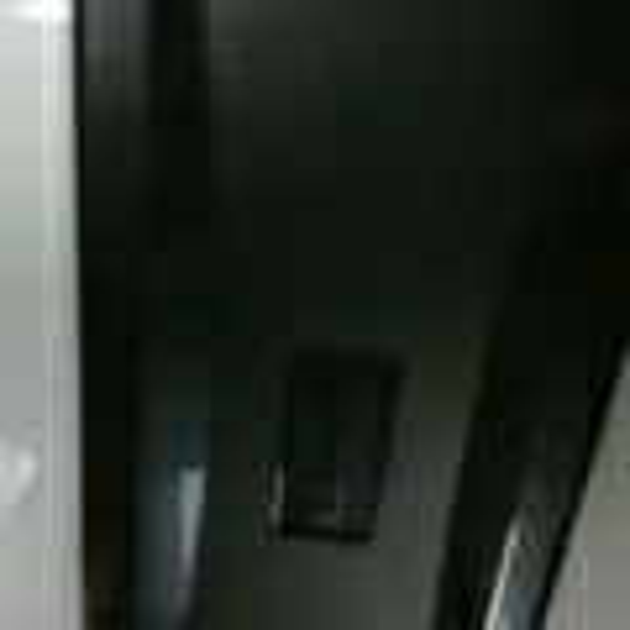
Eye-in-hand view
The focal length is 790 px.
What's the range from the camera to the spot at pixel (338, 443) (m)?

About 0.077 m.

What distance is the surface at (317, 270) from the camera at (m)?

About 0.070 m.

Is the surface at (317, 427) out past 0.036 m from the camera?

Yes.

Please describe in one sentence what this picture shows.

The picture is a blurry, dim view of a small, flat, dark item with faint pale markings on a dark surface, with dark strips on either side and lighter areas at the left and lower right edges.

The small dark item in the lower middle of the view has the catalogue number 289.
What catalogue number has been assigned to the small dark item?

Catalogue number 289

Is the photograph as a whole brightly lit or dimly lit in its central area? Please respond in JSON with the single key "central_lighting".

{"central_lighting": "dim"}

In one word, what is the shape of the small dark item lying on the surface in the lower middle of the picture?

Rectangular

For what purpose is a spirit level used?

A spirit level is used to check whether a surface is horizontal or vertical.

